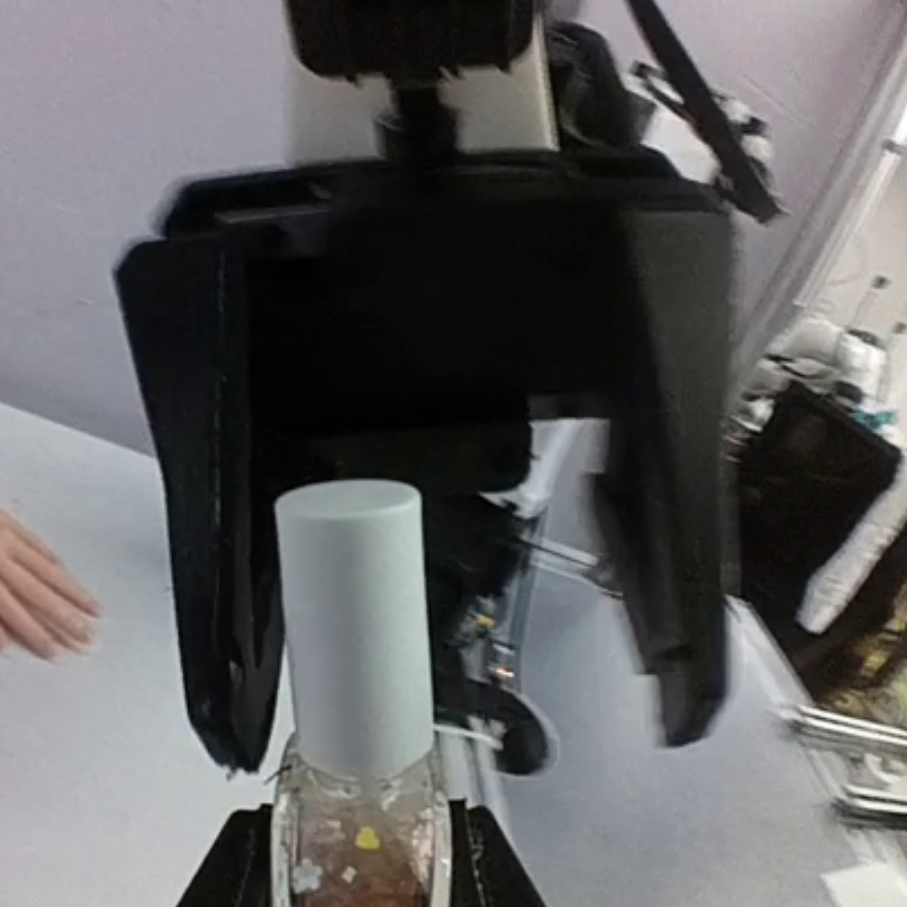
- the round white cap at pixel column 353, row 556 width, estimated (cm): 1.5
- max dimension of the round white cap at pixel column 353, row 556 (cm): 3.3
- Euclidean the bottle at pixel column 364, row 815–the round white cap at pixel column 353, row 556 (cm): 2.8
